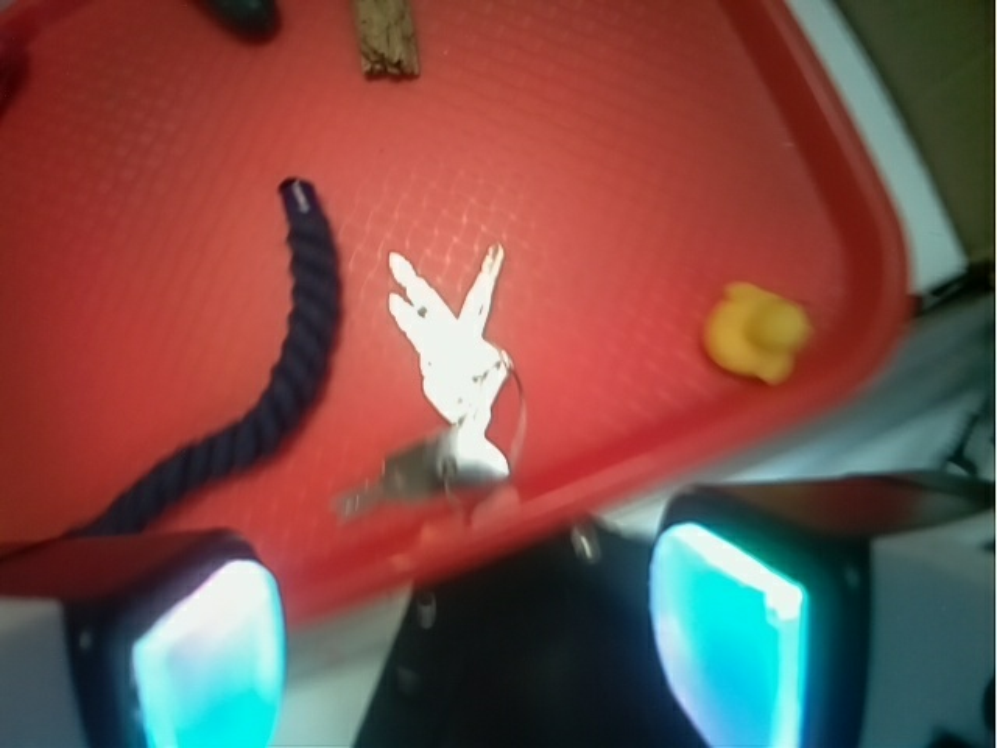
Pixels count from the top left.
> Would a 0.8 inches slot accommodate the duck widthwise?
No
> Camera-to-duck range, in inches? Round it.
The duck sits about 7 inches away.
